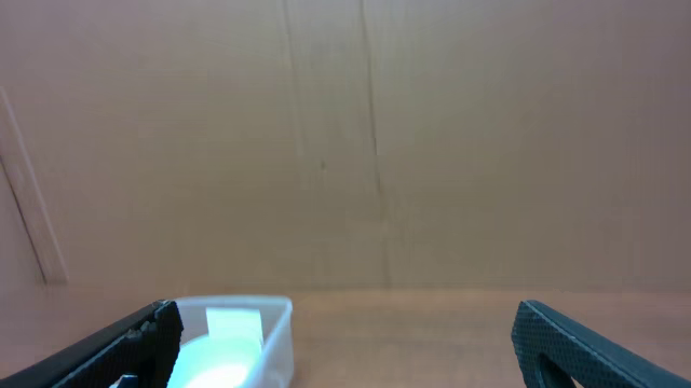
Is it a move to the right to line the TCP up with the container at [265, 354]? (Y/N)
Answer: N
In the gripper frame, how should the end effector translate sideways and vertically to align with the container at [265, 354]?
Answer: 8 cm to the left / 23 cm down
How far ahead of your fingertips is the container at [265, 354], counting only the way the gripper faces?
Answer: 18 cm
